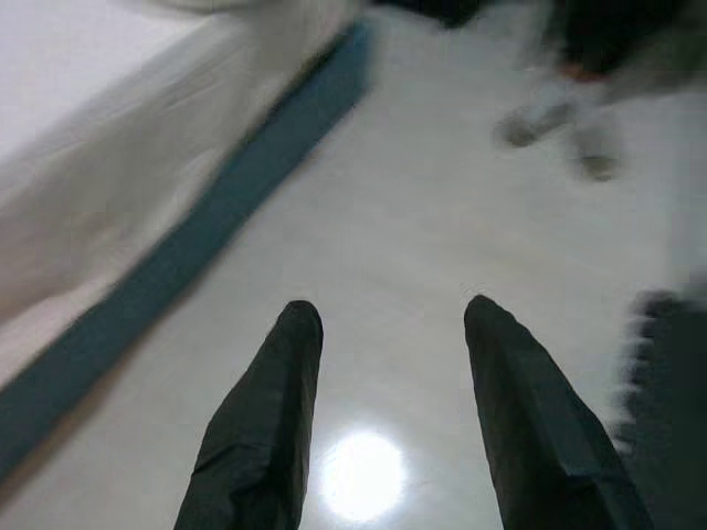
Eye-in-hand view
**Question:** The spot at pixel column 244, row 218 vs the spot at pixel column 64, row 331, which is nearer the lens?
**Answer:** the spot at pixel column 64, row 331

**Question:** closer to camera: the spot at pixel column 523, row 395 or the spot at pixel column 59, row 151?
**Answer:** the spot at pixel column 523, row 395

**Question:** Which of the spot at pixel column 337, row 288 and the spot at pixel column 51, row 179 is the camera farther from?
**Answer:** the spot at pixel column 337, row 288

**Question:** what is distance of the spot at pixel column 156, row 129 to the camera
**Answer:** 0.65 m

